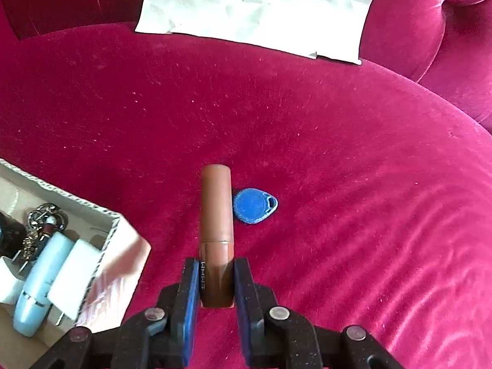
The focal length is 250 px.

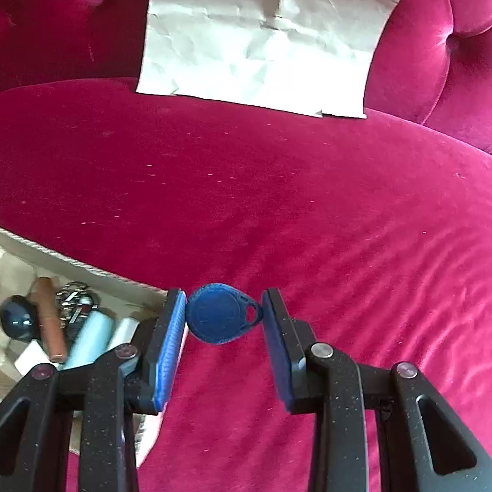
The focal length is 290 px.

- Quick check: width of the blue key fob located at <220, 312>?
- 2.8 centimetres.
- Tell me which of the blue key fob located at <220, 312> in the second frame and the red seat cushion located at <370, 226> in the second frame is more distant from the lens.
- The red seat cushion.
